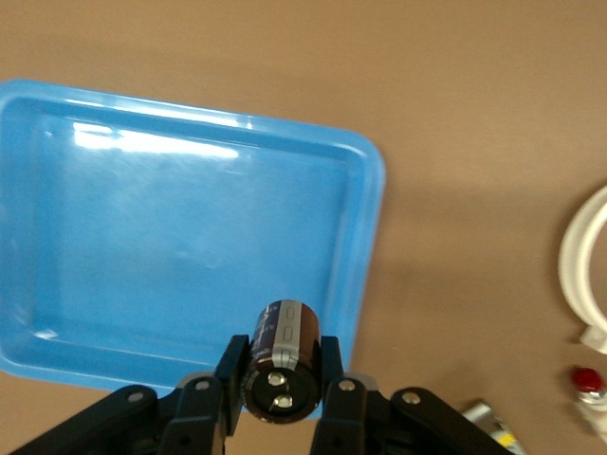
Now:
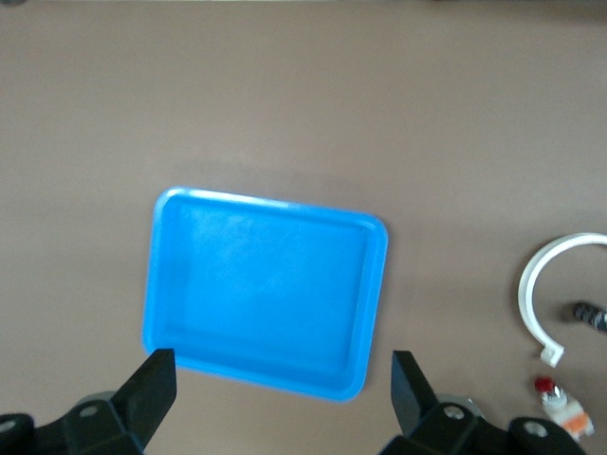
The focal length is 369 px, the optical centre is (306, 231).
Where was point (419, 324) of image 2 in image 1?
[421, 302]
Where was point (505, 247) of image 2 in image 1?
[550, 190]
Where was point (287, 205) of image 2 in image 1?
[222, 117]
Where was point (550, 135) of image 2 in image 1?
out of view
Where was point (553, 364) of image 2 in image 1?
[604, 353]
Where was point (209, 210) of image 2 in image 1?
[88, 126]
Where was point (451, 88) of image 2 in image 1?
out of view
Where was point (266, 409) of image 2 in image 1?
hidden
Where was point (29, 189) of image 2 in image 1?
out of view
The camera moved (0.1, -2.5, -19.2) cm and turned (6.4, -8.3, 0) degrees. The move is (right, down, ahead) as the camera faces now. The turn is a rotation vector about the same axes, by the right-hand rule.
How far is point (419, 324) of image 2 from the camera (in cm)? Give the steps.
Same point in image 1: (421, 302)
Lens distortion: small
With the camera's turn undone = (421, 302) rotated by (-6.4, 8.3, 0) degrees = (487, 352)
Shift in x = 487 - 419 = 68 px
Pixels from centre = 487 - 306 = 181 px
Depth = (focal length × move right - pixels from centre × move ahead) / shift = (369 × 0.1 - 181 × (-19.2)) / 68 = (36.9 - (-3475.2)) / 68 = 3512.1 / 68 = 51.6 cm
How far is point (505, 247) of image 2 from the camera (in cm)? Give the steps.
Same point in image 1: (550, 190)
Lens distortion: small
With the camera's turn undone = (550, 190) rotated by (-6.4, 8.3, 0) degrees = (634, 229)
Shift in x = 634 - 505 = 129 px
Pixels from centre = 634 - 306 = 328 px
Depth = (focal length × move right - pixels from centre × move ahead) / shift = (369 × 0.1 - 328 × (-19.2)) / 129 = (36.9 - (-6297.6)) / 129 = 6334.5 / 129 = 49.1 cm
